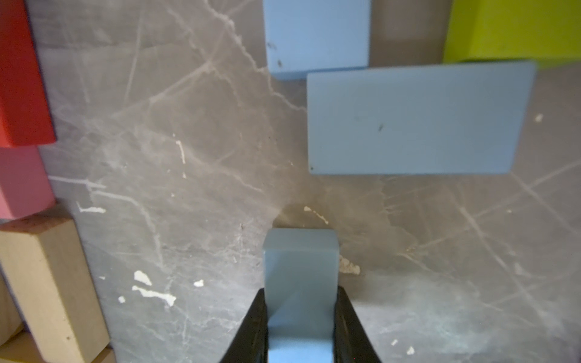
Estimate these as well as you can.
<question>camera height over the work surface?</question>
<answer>About 0.079 metres.</answer>
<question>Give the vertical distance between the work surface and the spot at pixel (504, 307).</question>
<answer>About 0.000 metres.</answer>
